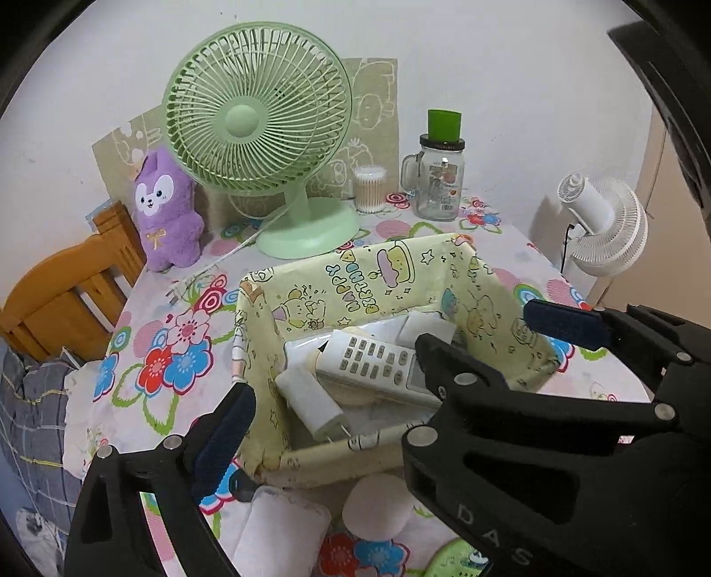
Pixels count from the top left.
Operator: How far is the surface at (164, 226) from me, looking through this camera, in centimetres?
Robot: About 34.8 centimetres.
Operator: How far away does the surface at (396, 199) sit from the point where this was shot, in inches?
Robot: About 19.6 inches.
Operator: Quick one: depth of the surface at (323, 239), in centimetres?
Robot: About 38.8 centimetres.
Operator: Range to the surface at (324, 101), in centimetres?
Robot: About 21.0 centimetres.
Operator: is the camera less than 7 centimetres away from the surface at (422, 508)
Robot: No.
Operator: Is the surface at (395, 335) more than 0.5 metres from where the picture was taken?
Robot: No.
